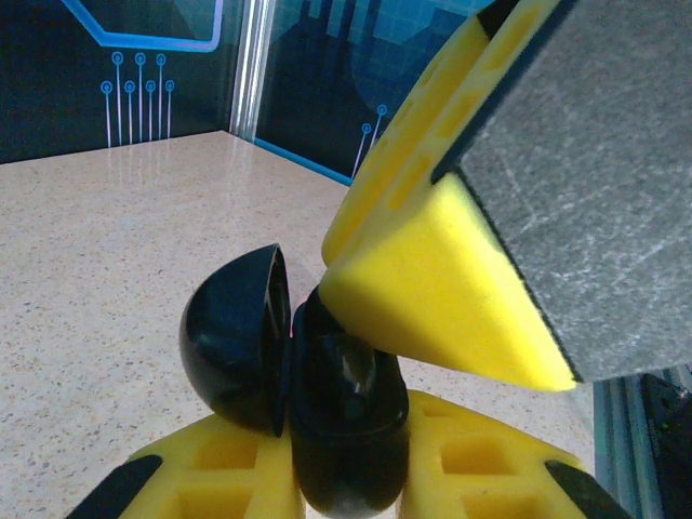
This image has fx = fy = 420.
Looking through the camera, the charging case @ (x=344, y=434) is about 6.1 cm away.
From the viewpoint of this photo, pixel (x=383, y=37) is 67.5 cm away.
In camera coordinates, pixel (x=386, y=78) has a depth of 69.5 cm.
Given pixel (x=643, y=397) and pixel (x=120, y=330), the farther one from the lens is pixel (x=643, y=397).
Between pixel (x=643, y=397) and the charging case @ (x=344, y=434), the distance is 49.6 cm.
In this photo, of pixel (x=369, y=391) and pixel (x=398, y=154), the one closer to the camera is pixel (x=369, y=391).
